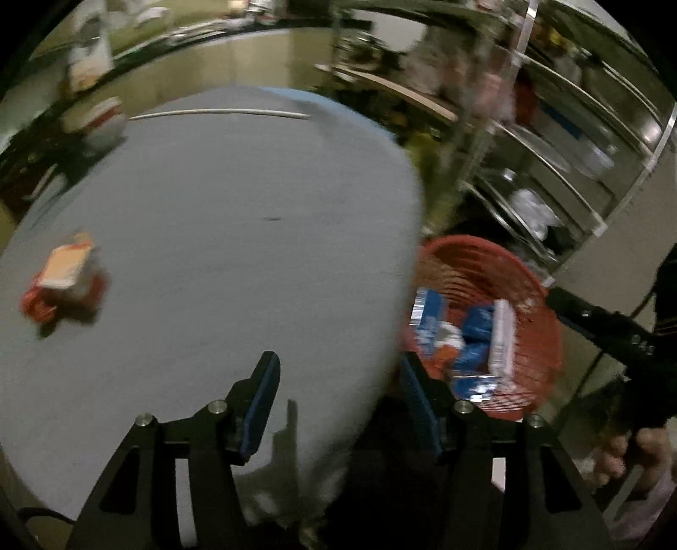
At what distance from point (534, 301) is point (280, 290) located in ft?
1.139

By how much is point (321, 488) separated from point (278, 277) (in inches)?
6.72

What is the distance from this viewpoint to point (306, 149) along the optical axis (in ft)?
1.011

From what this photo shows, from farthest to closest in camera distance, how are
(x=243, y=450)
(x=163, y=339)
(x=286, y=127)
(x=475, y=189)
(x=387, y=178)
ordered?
1. (x=475, y=189)
2. (x=286, y=127)
3. (x=387, y=178)
4. (x=163, y=339)
5. (x=243, y=450)

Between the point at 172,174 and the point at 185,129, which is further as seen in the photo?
the point at 185,129

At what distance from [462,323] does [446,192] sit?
43.9 centimetres

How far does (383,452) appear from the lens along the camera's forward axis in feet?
0.625

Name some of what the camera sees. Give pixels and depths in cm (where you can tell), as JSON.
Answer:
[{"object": "thin white stick", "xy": [220, 111], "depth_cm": 38.6}, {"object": "red mesh basket", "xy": [529, 288]}, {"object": "cup-like container", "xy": [95, 121]}, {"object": "grey round table", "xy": [212, 233], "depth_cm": 22.8}]

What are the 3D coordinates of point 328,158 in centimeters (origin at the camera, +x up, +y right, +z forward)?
(16.7, -1.2, 29.8)

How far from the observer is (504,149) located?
713 millimetres

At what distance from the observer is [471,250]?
33.3cm

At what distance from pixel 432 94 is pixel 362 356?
2.522ft

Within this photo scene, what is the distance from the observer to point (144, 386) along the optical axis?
15.1 cm

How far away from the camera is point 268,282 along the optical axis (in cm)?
20.5

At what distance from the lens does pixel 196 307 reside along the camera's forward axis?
189 millimetres

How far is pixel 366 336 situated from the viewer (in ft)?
0.617

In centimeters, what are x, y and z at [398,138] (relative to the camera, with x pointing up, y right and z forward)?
(51.0, 20.3, 74.6)

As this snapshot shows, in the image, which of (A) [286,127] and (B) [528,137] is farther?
(B) [528,137]
